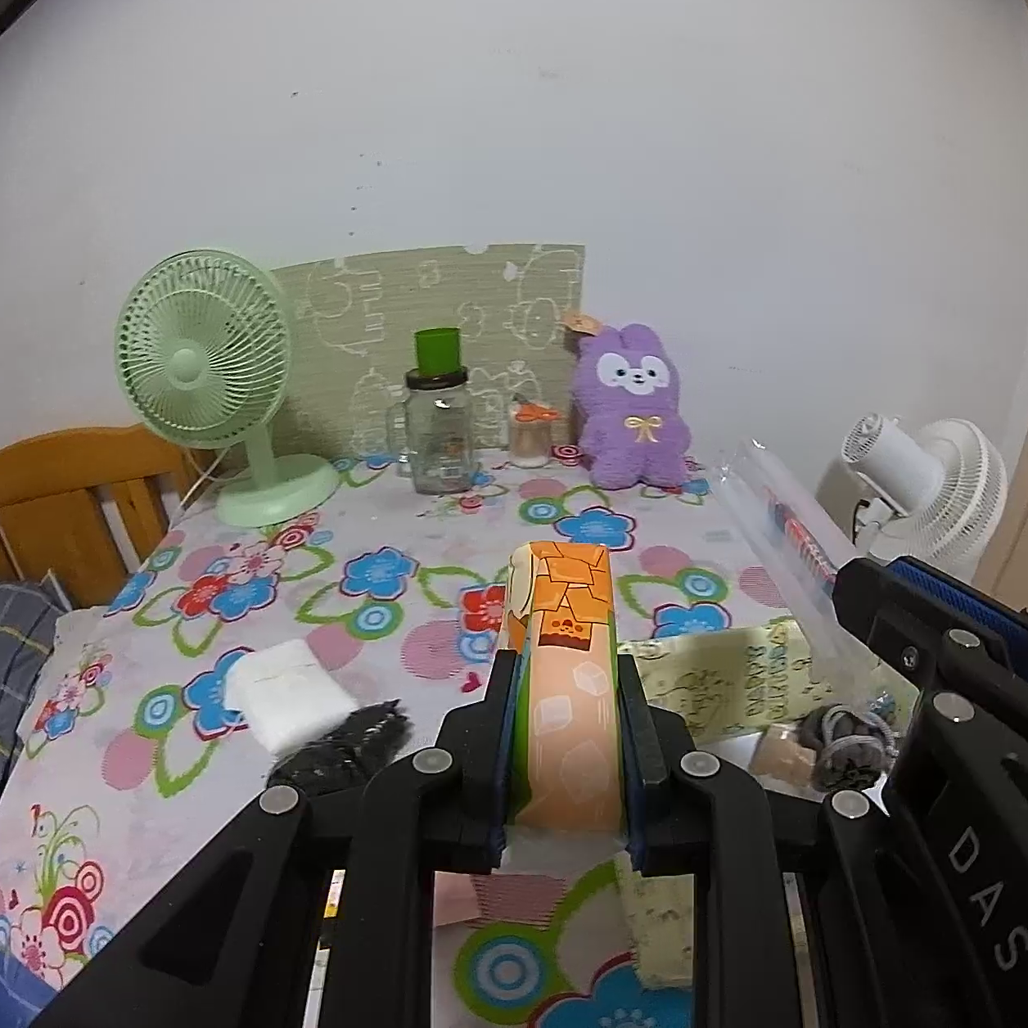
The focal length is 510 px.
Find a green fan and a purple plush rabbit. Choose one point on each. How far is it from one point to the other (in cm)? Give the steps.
Green fan: pixel (201, 346), depth ~ 36.7 cm
Purple plush rabbit: pixel (624, 379), depth ~ 58.8 cm
Difference across the image ~ 42.1 cm
Depth difference = 58.8 - 36.7 = 22.1 cm
Straight-line distance = sqrt(difference across the image**2 + depth difference**2) = sqrt(42.1**2 + 22.1**2) = 47.5 cm
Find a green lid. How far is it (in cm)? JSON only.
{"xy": [438, 346], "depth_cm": 50.8}
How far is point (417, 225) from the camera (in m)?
0.540
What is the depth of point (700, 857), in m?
0.066
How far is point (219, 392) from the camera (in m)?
0.402
